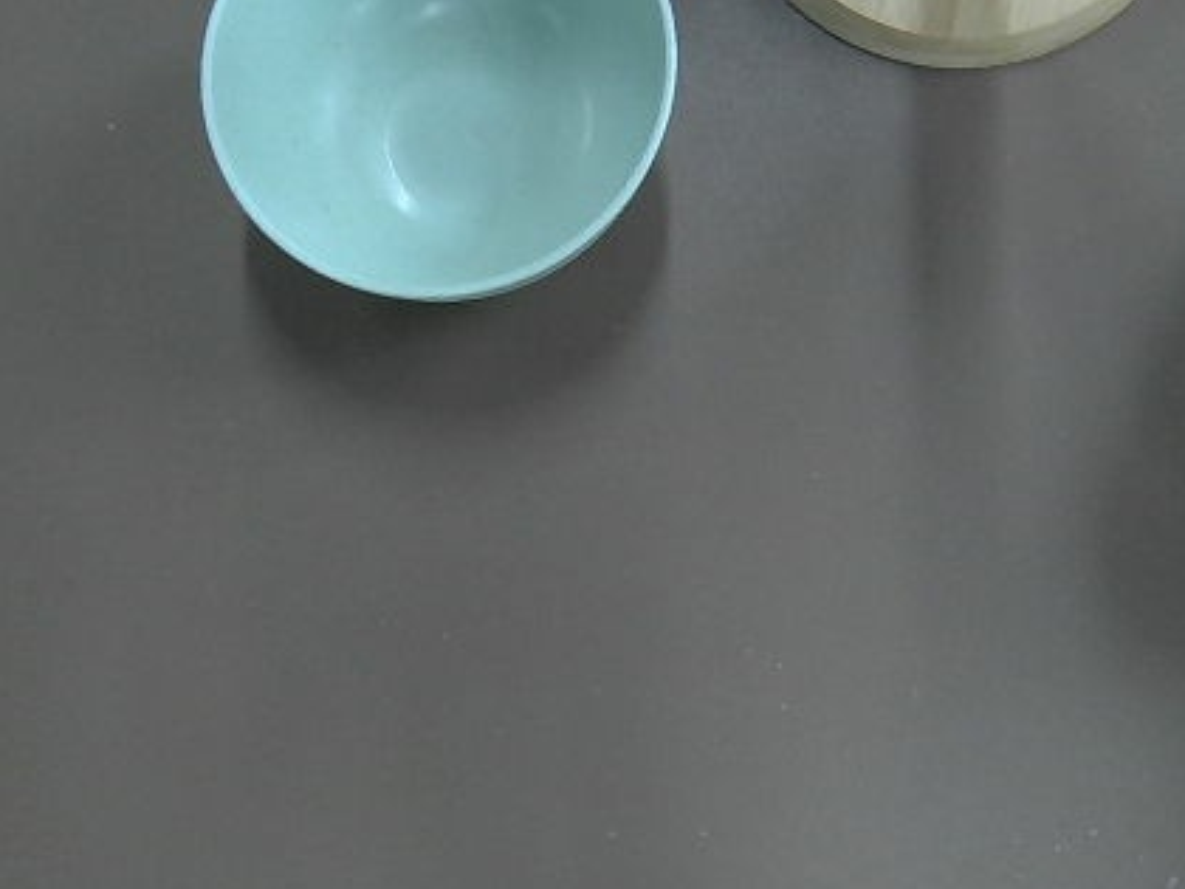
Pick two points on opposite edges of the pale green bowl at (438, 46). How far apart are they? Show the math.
Real size ≈ 13.3 cm
Opposite edges: (201, 70), (675, 70)
Size in pixels = 675 − 201 = 474 px
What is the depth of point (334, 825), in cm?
39.5
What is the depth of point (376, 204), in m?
0.406
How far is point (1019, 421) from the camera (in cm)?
39.8
